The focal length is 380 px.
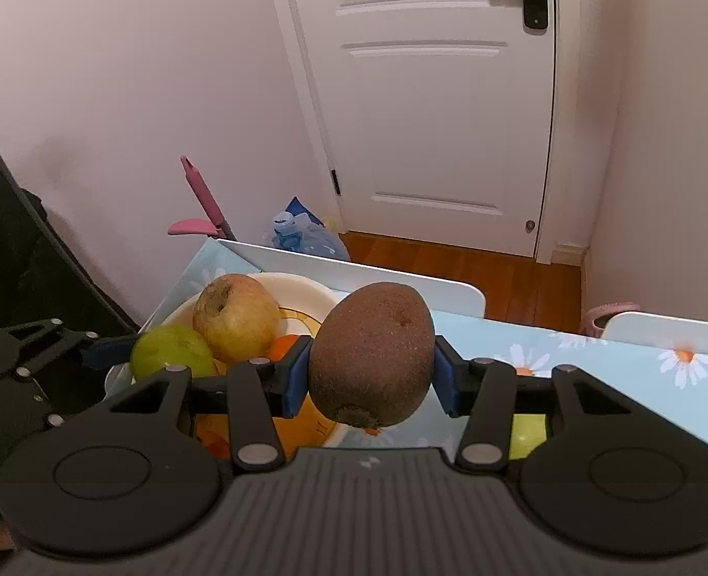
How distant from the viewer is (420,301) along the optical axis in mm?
136

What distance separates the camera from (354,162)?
1300mm

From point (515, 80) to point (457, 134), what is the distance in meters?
0.26

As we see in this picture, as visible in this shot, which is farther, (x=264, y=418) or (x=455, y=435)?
(x=455, y=435)

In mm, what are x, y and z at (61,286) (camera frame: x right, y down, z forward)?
(-459, 9, 469)

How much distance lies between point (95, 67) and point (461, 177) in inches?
42.81

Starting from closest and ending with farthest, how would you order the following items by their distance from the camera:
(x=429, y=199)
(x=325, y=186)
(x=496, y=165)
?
(x=496, y=165)
(x=429, y=199)
(x=325, y=186)

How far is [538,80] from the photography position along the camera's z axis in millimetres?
824

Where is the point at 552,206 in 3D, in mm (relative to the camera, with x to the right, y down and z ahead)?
(644, -255, 1099)

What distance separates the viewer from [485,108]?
0.96m

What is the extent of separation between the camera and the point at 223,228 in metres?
0.54

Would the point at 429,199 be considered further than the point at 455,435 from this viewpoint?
Yes

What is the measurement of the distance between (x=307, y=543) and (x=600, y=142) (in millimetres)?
1174

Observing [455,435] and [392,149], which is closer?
[455,435]

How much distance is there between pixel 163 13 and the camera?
0.62 meters

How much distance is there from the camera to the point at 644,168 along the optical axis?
1.935ft

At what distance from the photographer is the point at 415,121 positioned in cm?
108.9

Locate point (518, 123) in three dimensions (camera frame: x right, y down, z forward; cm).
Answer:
(47.0, -46.4, 94.6)

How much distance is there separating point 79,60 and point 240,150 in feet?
1.81

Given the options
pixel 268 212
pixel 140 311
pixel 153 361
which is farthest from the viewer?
pixel 268 212

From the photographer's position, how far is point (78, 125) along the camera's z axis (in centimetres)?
54.7

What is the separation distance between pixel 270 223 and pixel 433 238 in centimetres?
61.6

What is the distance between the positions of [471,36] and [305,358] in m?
1.02
